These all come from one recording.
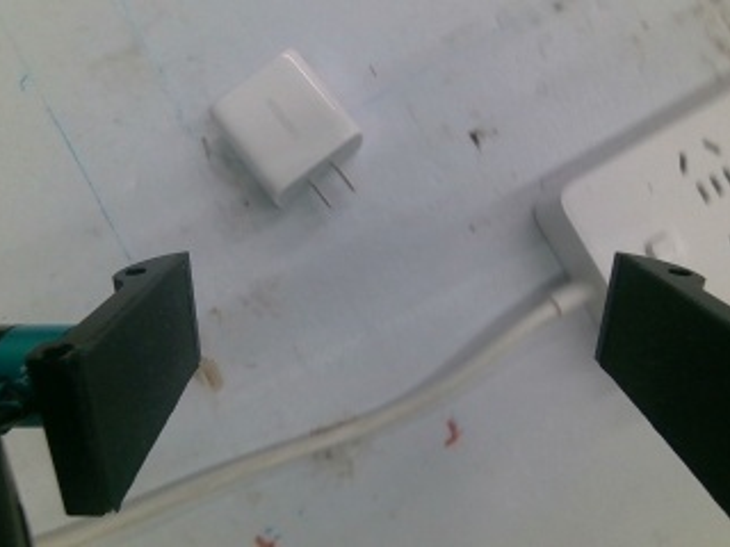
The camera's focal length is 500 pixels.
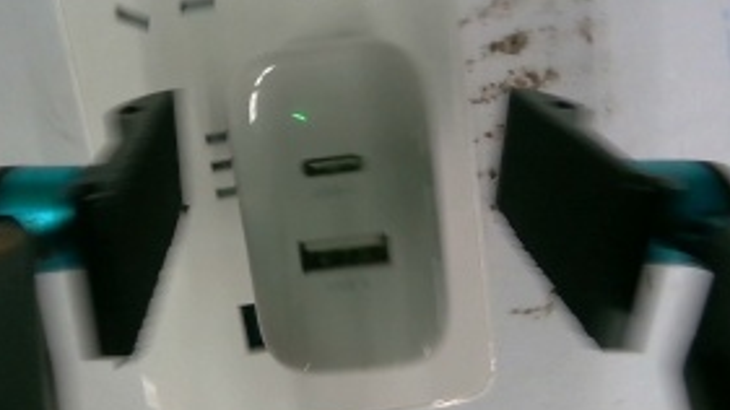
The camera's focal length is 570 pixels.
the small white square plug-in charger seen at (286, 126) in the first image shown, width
Somewhere near 4.7 cm.
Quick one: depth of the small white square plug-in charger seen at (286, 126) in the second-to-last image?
Somewhere near 20.6 cm.
